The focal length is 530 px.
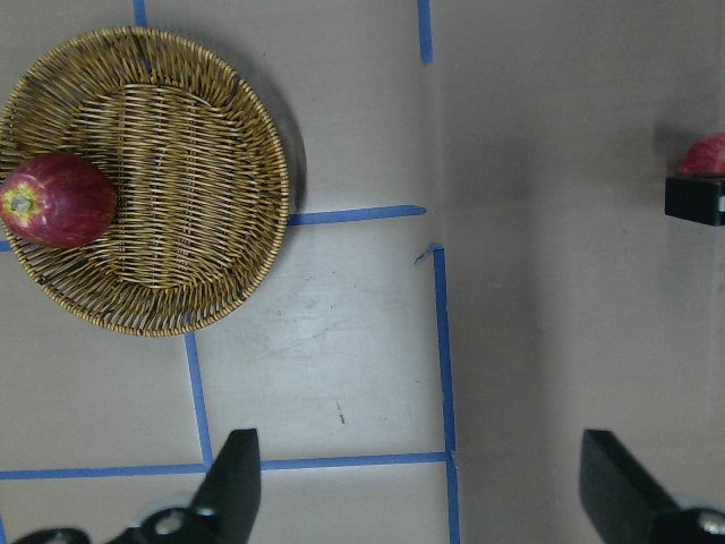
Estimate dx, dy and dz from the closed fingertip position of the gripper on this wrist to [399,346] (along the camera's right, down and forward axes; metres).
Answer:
(0.013, 0.030, 0.325)

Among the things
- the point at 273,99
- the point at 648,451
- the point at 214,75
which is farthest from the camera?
the point at 648,451

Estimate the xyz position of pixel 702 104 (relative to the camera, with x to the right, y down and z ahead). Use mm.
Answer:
(270, -136, 430)

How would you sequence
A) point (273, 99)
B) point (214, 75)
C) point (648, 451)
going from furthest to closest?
1. point (648, 451)
2. point (273, 99)
3. point (214, 75)

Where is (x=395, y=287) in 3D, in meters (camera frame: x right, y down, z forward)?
(0.021, 0.014, 0.474)

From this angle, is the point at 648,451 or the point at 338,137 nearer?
the point at 338,137

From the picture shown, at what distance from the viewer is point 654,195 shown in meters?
0.45

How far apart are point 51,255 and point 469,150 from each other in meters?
0.37

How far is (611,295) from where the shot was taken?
46.4 centimetres

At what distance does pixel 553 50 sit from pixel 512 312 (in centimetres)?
22.1

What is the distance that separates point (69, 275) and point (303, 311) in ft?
0.67

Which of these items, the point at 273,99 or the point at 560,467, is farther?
the point at 560,467

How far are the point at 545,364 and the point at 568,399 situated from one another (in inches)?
1.58

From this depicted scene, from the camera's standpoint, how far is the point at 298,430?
1.655 ft

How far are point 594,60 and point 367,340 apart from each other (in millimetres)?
303

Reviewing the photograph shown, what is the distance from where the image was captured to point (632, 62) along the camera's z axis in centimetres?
42.7

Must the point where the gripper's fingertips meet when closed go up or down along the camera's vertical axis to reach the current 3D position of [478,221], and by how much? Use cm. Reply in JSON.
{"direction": "up", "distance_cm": 8.2}

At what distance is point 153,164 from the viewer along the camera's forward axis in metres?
0.46

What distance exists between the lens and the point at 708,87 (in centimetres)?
42.7

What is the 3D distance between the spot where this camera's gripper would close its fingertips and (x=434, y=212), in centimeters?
31.7

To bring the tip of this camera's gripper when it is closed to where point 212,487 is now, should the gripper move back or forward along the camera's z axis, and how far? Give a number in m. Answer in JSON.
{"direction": "back", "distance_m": 0.049}

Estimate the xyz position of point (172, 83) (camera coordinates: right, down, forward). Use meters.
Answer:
(-0.167, -0.158, 0.444)

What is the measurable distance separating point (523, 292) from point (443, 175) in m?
0.13

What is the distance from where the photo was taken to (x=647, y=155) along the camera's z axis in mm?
440

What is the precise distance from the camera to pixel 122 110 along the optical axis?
45.0 cm

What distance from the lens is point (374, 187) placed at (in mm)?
459

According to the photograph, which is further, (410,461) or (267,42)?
(410,461)
